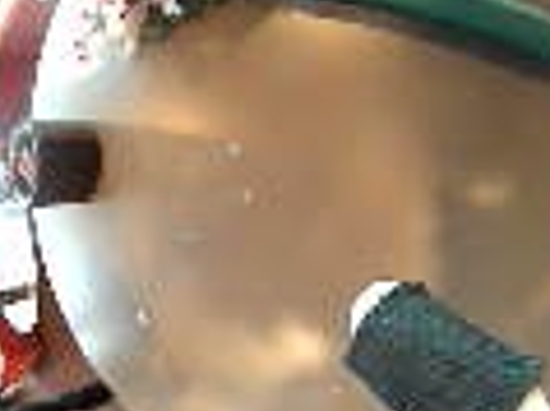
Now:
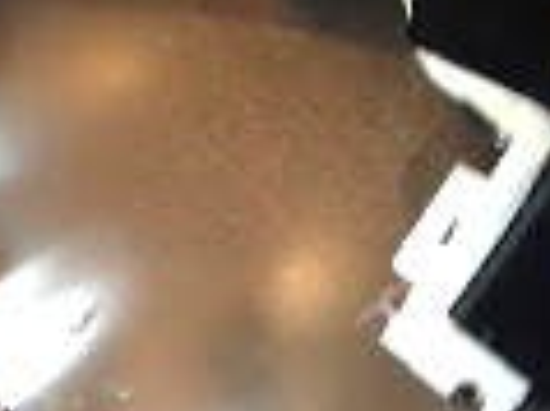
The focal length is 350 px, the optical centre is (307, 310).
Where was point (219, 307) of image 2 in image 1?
[339, 110]
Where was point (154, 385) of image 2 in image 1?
[283, 172]
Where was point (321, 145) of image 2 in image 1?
[383, 55]
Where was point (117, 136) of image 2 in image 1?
[318, 53]
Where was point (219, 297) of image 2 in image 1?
[341, 106]
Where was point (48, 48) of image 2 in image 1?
[295, 24]
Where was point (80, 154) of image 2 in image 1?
[298, 59]
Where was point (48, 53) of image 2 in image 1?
[295, 26]
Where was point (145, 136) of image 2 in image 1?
[329, 54]
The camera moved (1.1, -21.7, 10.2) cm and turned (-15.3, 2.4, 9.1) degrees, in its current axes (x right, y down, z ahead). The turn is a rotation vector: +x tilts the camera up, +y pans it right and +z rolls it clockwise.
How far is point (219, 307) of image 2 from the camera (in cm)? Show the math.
In image 1: (339, 110)
Lens distortion: too large to triangulate
Depth by eye ≈ 9.7 cm
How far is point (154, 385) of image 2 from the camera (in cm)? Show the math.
In image 1: (283, 172)
Lens distortion: too large to triangulate
Depth by eye ≈ 14.3 cm
